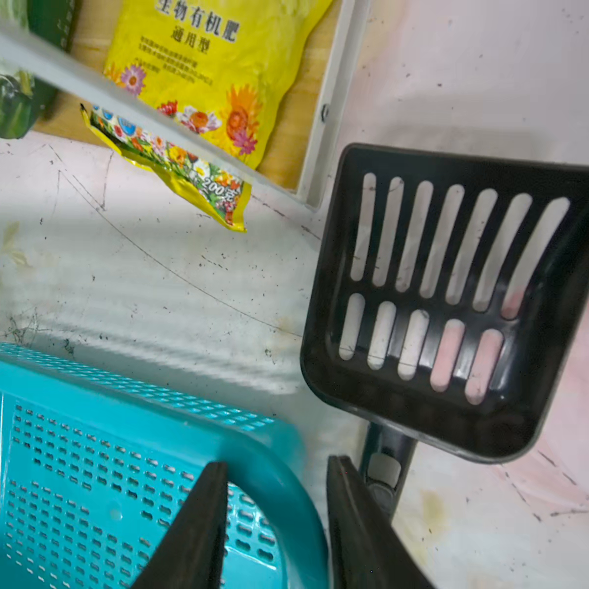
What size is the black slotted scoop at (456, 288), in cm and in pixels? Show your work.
Real span ≈ 11.3 cm
Edges: (425, 442), (483, 158)
Span in pixels = √((483 - 425)² + (442 - 158)²) = 290 px
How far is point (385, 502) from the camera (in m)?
0.143
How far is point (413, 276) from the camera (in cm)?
16.4
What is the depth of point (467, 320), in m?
0.157
